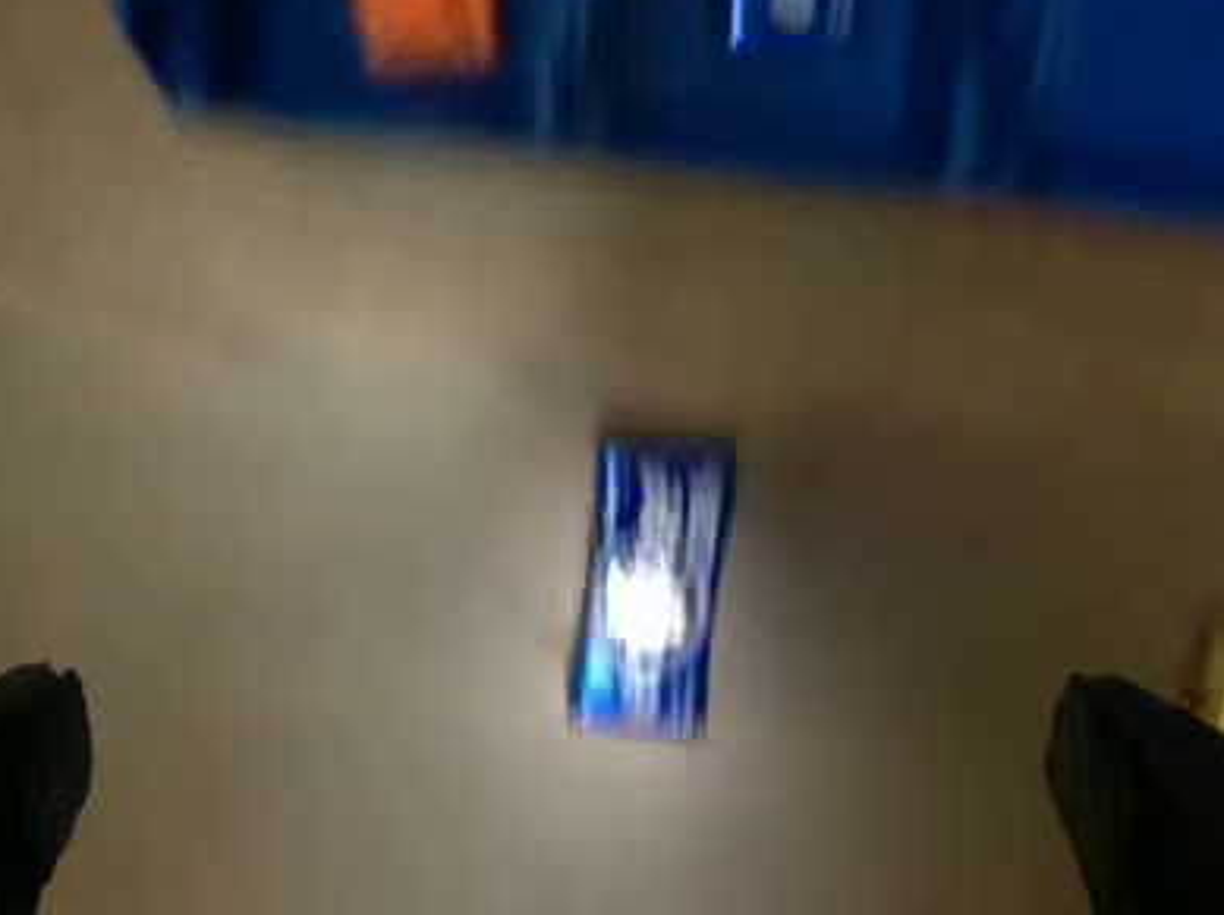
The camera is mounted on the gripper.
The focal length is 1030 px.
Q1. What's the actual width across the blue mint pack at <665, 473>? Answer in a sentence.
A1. It measures about 1.3 inches.

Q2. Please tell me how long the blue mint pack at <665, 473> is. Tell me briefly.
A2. About 3.2 inches, I think.

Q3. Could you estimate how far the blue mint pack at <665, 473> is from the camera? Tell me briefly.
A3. Depth: 10.7 inches.

